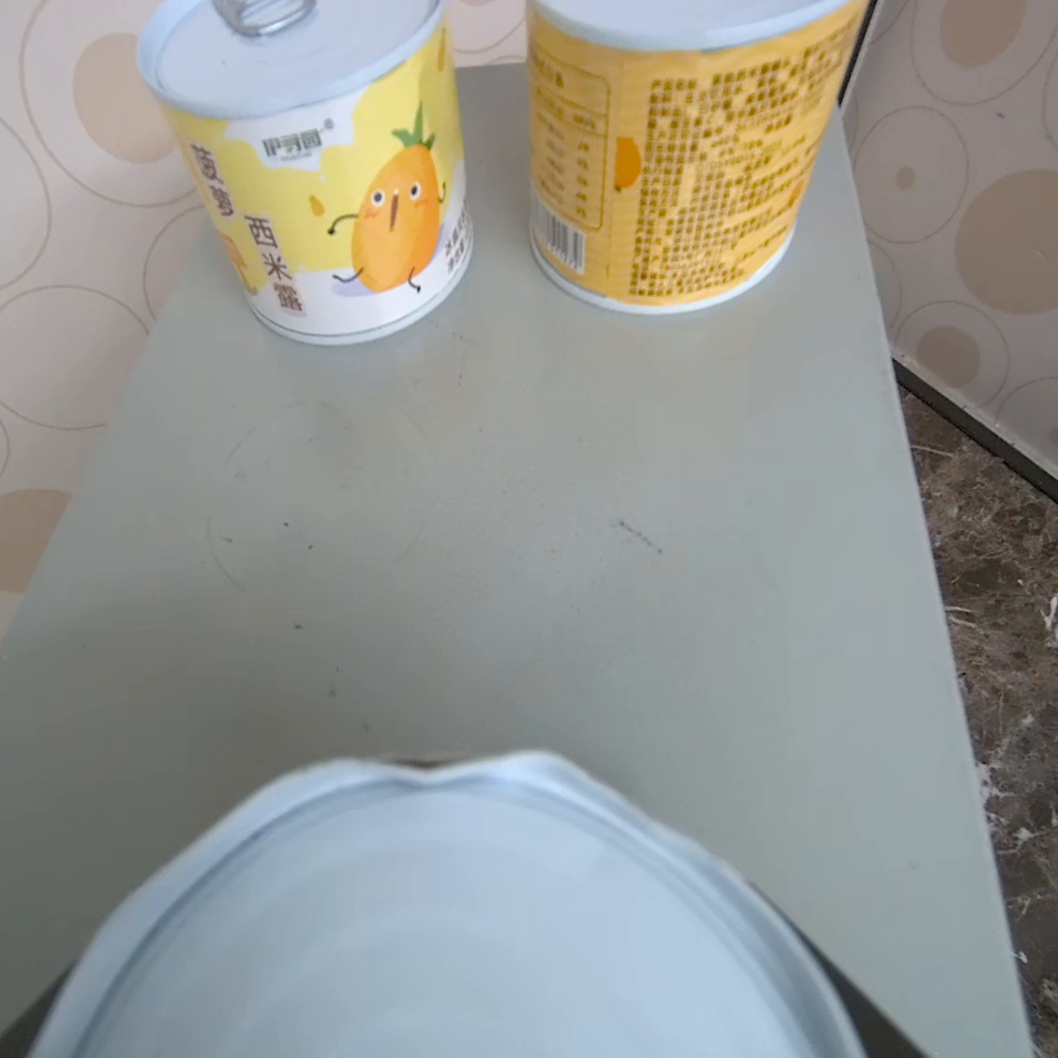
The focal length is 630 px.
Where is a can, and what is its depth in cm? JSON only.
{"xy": [309, 96], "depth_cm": 13.1}
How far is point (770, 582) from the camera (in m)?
0.134
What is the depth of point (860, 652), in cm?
12.4
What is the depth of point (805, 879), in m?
0.109
